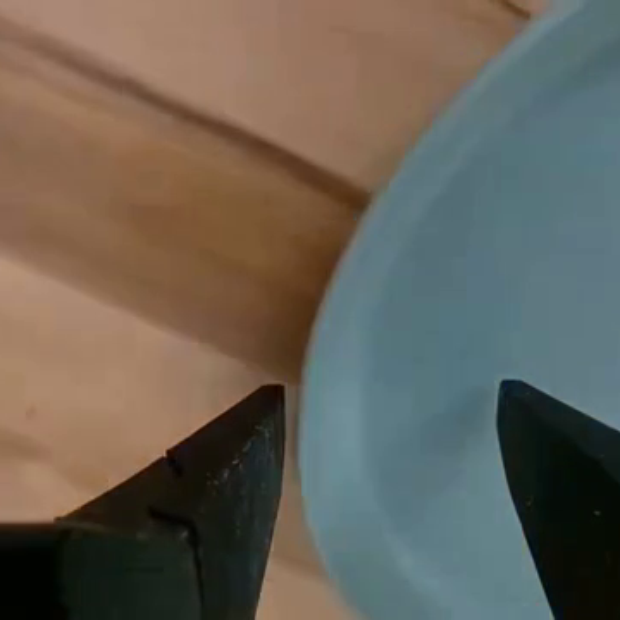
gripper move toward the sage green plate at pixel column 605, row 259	1.6 inches right / 1.1 inches up / 0.4 inches forward
